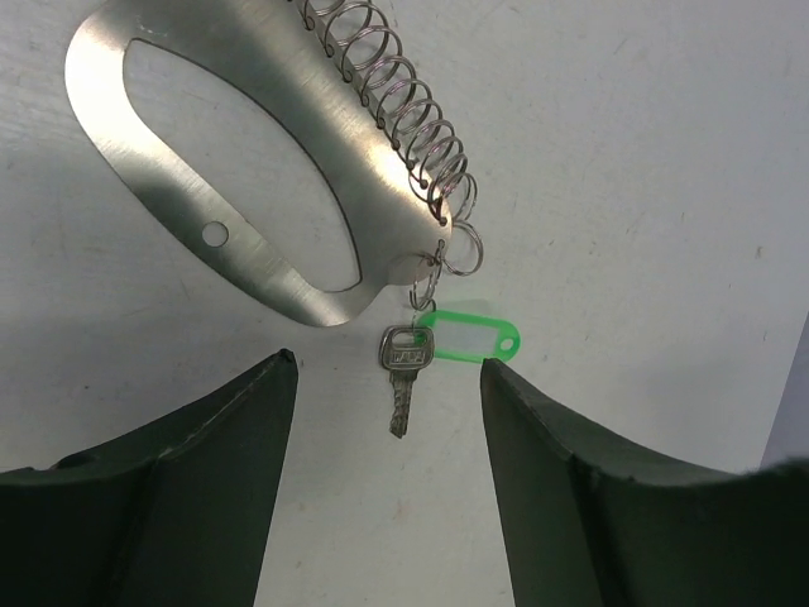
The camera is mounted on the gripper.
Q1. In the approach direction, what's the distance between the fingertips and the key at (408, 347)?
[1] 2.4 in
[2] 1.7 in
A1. [2]

